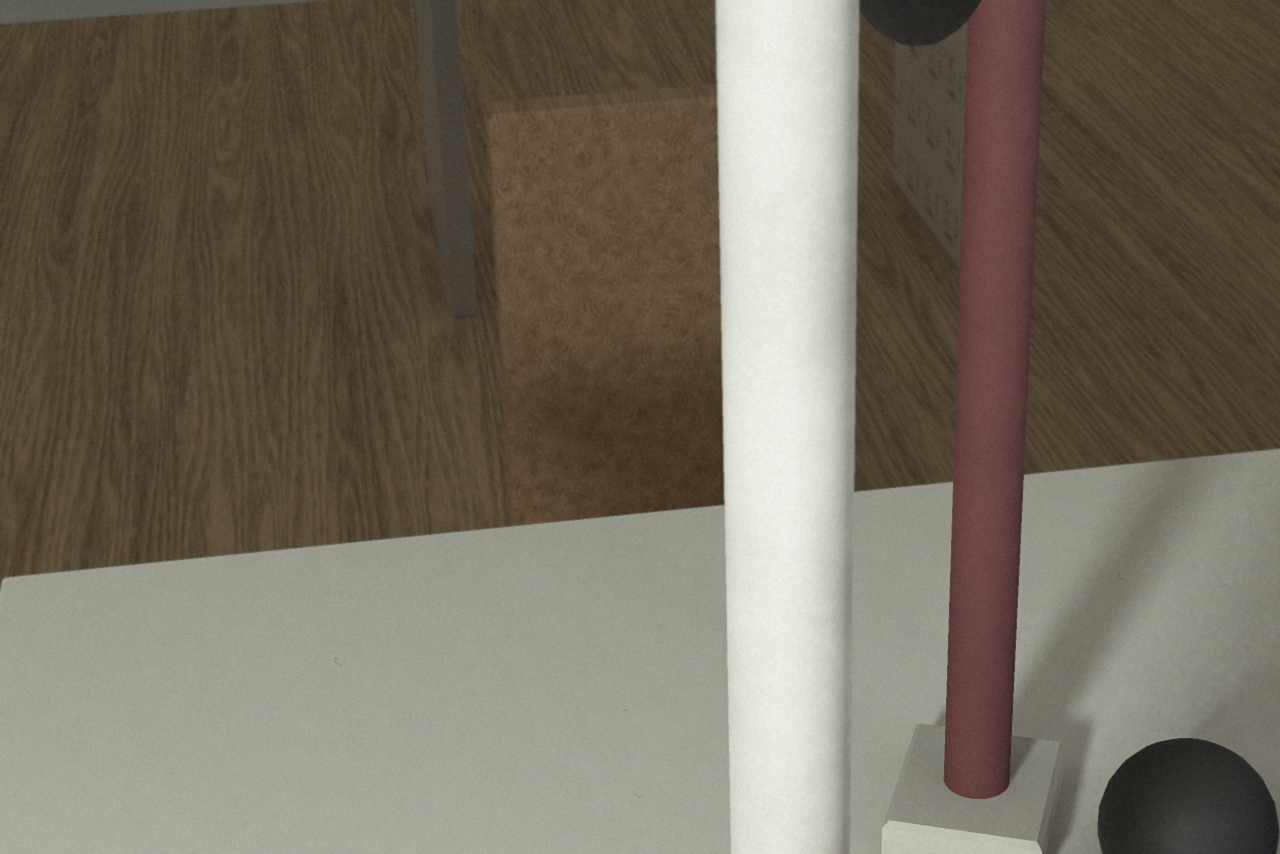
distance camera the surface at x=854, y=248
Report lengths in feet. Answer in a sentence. It's roughly 1.3 feet from the lens.
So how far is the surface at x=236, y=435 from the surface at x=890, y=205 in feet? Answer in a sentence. It comes to 4.0 feet.
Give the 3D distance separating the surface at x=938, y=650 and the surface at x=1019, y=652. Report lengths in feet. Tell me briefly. 0.1 feet
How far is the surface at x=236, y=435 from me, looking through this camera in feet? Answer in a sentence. It's roughly 9.9 feet from the lens.
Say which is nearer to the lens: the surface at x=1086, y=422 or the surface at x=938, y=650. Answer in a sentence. The nearer one is the surface at x=938, y=650.
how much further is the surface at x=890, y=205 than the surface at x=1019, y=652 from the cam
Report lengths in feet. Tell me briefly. Around 9.2 feet, I think.
